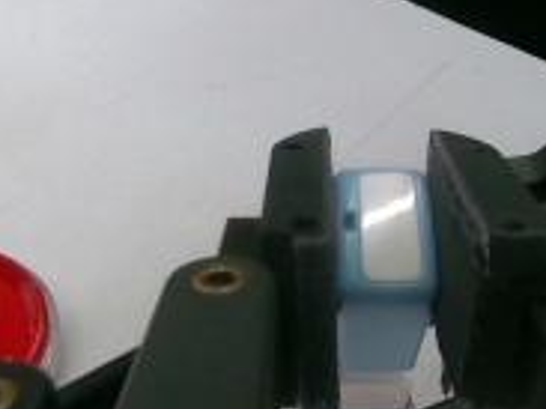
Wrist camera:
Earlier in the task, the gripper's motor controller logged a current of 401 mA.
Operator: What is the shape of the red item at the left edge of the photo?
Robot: The red item appears to be round, although only part of it is in view.
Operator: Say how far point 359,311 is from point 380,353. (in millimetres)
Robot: 14 millimetres
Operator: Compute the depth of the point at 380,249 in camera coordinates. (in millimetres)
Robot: 101 millimetres
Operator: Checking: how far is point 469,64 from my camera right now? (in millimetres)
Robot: 421 millimetres
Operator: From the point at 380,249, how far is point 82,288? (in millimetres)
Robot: 171 millimetres
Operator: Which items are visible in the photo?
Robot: Dark gripper jaws, a light blue object, a red round object, a pale surface
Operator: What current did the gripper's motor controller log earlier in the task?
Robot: 401 mA
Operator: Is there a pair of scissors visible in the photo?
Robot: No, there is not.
